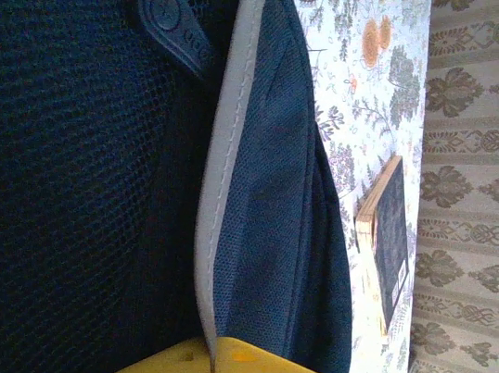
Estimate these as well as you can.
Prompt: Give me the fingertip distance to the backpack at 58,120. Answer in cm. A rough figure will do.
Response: 7 cm

